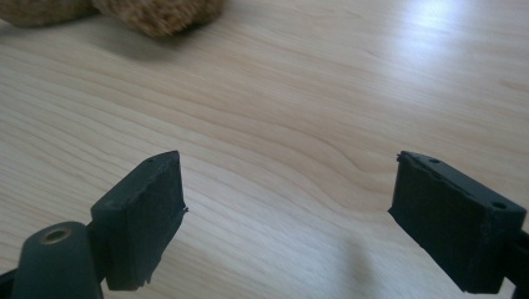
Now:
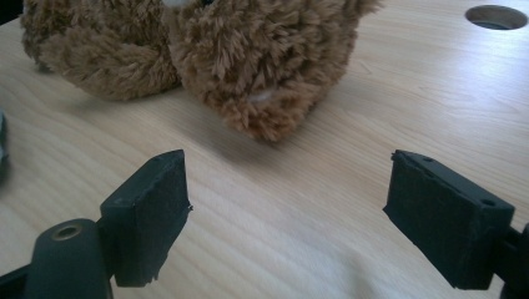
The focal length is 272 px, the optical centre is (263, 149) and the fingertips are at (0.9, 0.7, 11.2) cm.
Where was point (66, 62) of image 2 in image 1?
out of view
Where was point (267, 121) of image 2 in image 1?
[157, 12]
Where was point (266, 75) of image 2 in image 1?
out of view
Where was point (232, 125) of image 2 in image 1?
[130, 19]
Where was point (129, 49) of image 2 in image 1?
out of view
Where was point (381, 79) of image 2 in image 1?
[265, 1]
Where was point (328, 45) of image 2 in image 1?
out of view
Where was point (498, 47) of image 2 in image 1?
out of view
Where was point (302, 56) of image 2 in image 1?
out of view
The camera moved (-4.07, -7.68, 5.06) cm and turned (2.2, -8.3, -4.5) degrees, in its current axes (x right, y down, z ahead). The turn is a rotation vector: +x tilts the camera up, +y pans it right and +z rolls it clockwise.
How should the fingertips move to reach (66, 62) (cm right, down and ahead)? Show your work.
Match in image 1: out of view, so can't triangulate
Depth ≈ 20.3 cm
Right of the camera ≈ -14.9 cm
Down from the camera ≈ -6.5 cm
From the fingertips = (right, down, depth) - fingertips = (-14.9, -6.5, 20.3) - (0.9, 0.7, 11.2) = (-15.8, -7.2, 9.1) cm
Is that point where the fingertips would close? no
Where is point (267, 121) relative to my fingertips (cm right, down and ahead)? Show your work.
Match in image 1: (157, 12)
Lens distortion: small
Without the rotation = (157, 12) rotated by (-2.2, 8.3, 4.5) degrees = (212, 24)
Parallax in y = 24 - 121 = -97 px
Pixels from centre = 24 - 149 = -125 px
Depth = (focal length × move down - pixels from centre × move ahead) / parallax = (272 × (-7.68) - (-125) × 5.06) / (-97) = (-2088.96 - (-632.5)) / (-97) = -1456.46 / (-97) = 15.0 cm
Right of the camera = (x - centre x) × depth / focal length = (267 - 263) × 15.0 / 272 = 0.2 cm
Down from the camera = (y - centre y) × depth / focal length = (121 - 149) × 15.0 / 272 = -1.5 cm
From the fingertips = (right, down, depth) - fingertips = (0.2, -1.5, 15.0) - (0.9, 0.7, 11.2) = (-0.7, -2.2, 3.8) cm
Is that point where the fingertips would close? no
